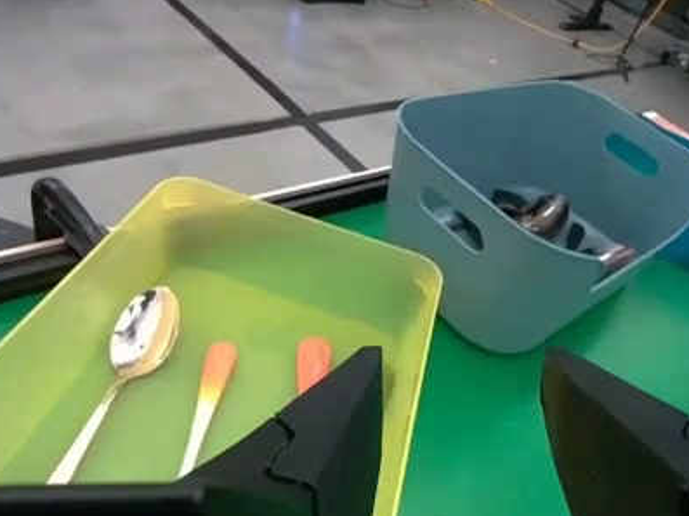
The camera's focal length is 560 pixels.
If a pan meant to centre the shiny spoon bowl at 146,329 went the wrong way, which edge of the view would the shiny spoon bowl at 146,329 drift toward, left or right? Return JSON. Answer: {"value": "left"}
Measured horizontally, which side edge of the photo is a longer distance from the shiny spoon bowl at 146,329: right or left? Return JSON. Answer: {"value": "right"}
